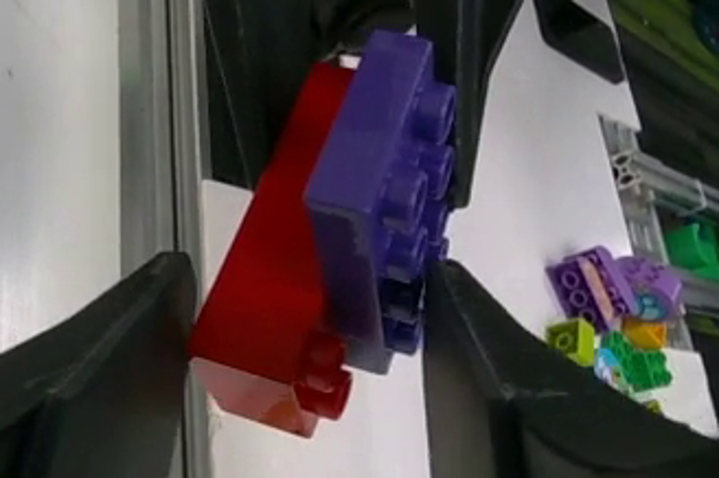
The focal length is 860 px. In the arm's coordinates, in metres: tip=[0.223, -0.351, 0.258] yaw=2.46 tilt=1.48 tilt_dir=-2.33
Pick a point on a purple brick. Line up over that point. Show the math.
Purple brick: at (378, 189)
Where the gripper would land: (295, 277)
Error right in the image ≈ -0.014 m, after correcting for the viewing angle (in raw pixels, the point is right of the landing spot)
Error up in the image ≈ -0.005 m, after correcting for the viewing angle (in raw pixels, the point is above the landing spot)
Image right, in the arm's axes = (cos(yaw), sin(yaw)) = (cos(2.46), sin(2.46)) = (-0.777, 0.630)
Image up, in the arm's axes = (-sin(yaw), cos(yaw)) = (-0.630, -0.777)
Move = error right × image right + error up × image up = -0.014 × (-0.777, 0.630) + (-0.005) × (-0.630, -0.777) = (0.014, -0.005) m
Goal = tip + move = (0.223, -0.351) + (0.014, -0.005) = (0.237, -0.356) m
Distance to move = √(0.014² + (-0.005)²) = 0.015 m
Lined up before moving (within 0.02 m)? 0.015 < 0.02, so yes
